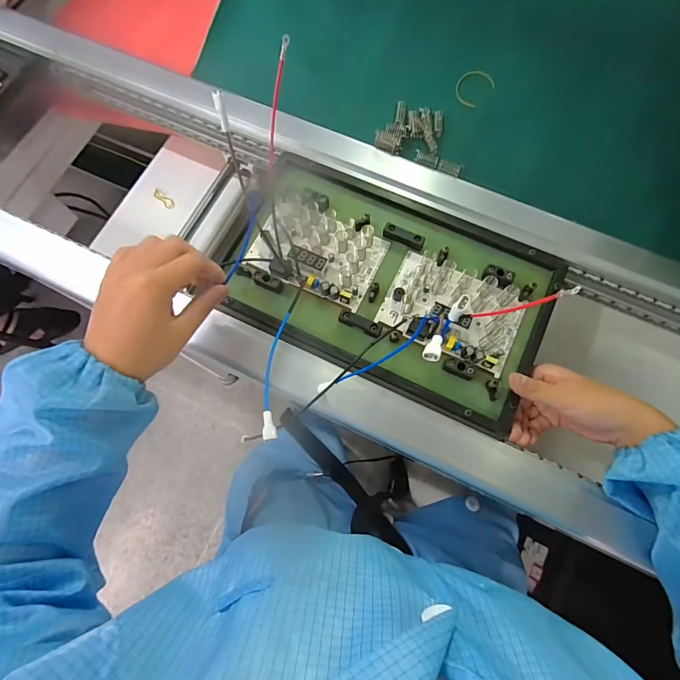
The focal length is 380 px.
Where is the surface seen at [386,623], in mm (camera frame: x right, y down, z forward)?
(26, 156, 207)

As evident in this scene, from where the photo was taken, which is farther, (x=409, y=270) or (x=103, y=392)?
(x=409, y=270)

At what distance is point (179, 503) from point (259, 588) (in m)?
0.994

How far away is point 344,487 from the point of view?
0.473m

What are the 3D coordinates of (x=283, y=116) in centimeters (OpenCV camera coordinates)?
(-6.8, -26.9, 47.1)

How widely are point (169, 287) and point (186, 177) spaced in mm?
370

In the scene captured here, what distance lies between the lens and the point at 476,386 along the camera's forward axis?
375mm

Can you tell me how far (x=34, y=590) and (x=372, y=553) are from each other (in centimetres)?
23.7

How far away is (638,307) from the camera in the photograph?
0.417 meters

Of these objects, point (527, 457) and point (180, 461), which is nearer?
point (527, 457)

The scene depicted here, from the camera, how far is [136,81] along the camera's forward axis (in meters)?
0.494

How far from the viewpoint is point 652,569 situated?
31.5 cm

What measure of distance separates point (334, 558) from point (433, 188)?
1.263 feet

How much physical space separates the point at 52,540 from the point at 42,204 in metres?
0.650

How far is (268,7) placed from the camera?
19.07 inches

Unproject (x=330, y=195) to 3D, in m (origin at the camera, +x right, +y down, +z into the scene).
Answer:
(-0.010, -0.161, 0.433)

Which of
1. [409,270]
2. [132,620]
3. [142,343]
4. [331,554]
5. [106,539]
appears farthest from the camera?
[106,539]

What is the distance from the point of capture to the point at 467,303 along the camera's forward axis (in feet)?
1.299

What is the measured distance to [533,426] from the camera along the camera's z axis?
377mm

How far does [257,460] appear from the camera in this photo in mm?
590

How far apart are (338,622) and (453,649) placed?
0.062m

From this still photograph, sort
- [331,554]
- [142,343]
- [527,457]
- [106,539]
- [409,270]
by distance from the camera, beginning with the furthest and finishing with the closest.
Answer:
[106,539] > [409,270] > [527,457] > [142,343] > [331,554]
